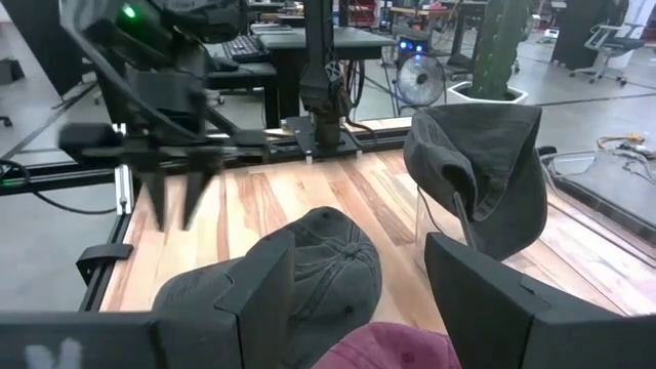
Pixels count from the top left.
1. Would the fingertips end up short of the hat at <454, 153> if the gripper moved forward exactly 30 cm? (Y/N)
N
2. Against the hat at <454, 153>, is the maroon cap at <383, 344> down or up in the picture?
Down
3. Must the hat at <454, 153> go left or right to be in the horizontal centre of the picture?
Left
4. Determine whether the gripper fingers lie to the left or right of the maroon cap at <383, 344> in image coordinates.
Left
